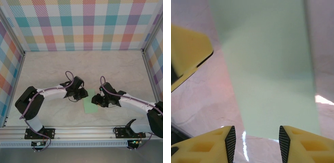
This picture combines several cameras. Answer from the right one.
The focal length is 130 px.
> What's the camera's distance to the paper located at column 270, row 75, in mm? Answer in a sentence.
The paper located at column 270, row 75 is at a depth of 136 millimeters.
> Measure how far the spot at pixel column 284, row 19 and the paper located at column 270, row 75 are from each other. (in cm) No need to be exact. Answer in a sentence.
Measured in 3D, the distance from the spot at pixel column 284, row 19 to the paper located at column 270, row 75 is 5 centimeters.
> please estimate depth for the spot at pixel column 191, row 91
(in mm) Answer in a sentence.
In camera coordinates, the spot at pixel column 191, row 91 has a depth of 258 millimeters.
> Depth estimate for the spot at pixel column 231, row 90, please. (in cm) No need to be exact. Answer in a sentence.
The spot at pixel column 231, row 90 lies at roughly 18 centimeters from the camera.
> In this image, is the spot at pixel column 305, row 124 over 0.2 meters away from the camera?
no
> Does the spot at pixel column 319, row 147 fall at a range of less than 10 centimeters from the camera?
yes
